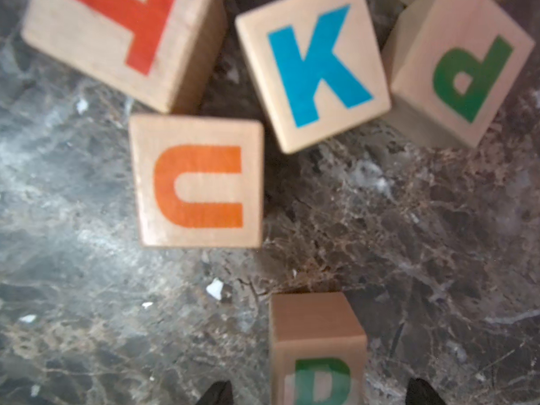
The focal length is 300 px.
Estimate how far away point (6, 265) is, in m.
0.095
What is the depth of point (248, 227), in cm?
7.6
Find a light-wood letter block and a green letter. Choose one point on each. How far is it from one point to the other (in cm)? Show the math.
Light-wood letter block: pixel (307, 39), depth: about 6.7 cm
Green letter: pixel (458, 61), depth: about 7.5 cm
Difference in the image plane: about 3.8 cm
Depth difference = 7.5 - 6.7 = 0.8 cm
Total distance = sqrt(difference in the image plane^2 + depth difference^2) = sqrt(3.8^2 + 0.8^2) = 3.9 cm
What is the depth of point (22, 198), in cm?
9.1
